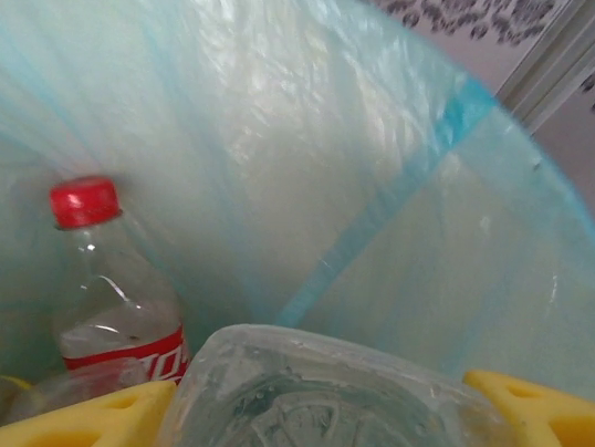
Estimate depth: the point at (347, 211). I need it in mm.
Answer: It's roughly 185 mm from the lens.
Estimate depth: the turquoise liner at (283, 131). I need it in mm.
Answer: It's roughly 172 mm from the lens.
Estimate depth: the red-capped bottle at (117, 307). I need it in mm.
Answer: It's roughly 207 mm from the lens.
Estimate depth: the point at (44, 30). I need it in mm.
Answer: It's roughly 144 mm from the lens.
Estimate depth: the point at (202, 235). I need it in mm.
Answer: It's roughly 217 mm from the lens.
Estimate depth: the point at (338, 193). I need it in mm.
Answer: It's roughly 181 mm from the lens.
